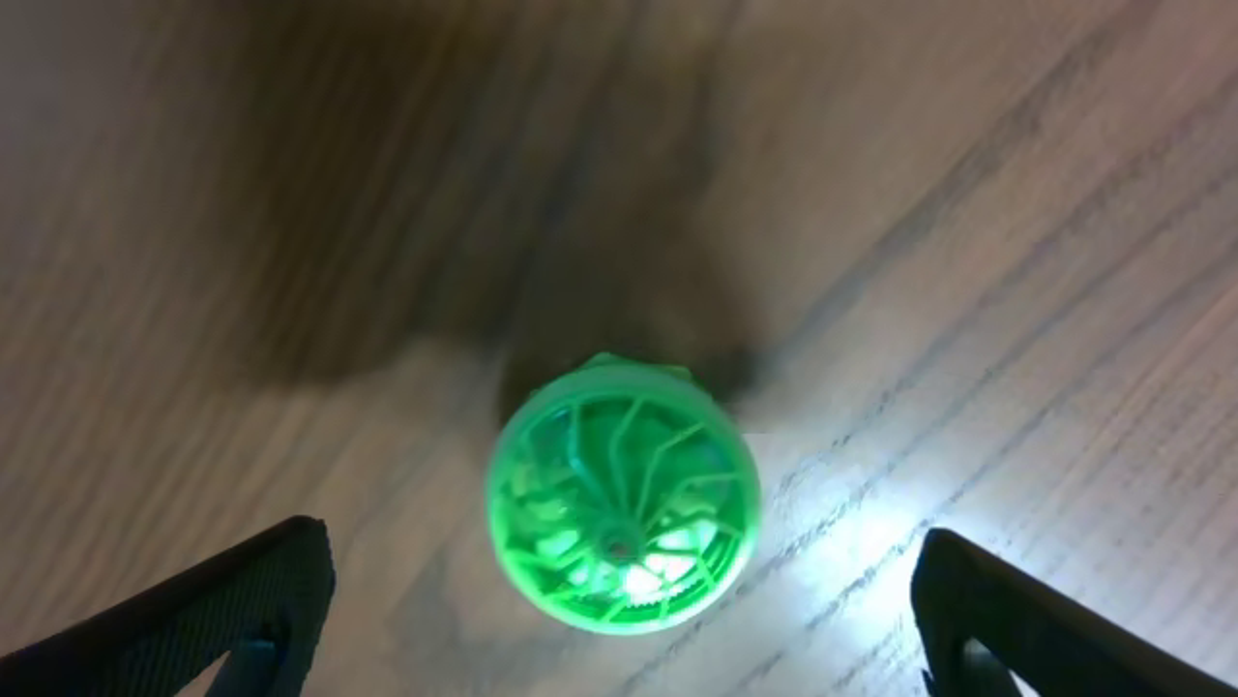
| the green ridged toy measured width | 5.1 centimetres. |
